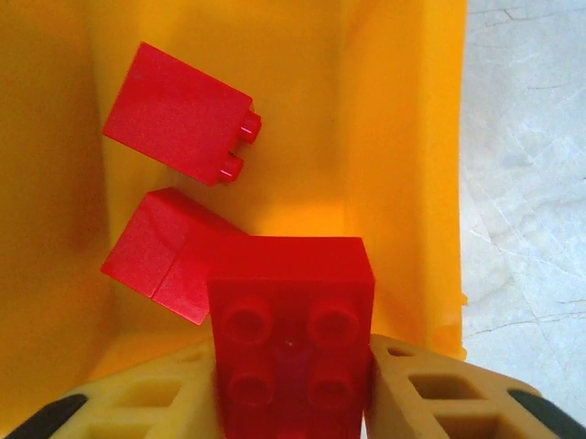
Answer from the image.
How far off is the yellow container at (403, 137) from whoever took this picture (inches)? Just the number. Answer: 3.7
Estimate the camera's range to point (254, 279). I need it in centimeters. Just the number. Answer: 6.8
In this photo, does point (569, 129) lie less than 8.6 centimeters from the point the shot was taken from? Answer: no
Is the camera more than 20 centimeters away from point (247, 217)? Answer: no
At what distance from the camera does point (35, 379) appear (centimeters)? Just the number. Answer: 10.5
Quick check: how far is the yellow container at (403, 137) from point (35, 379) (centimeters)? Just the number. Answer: 12.6
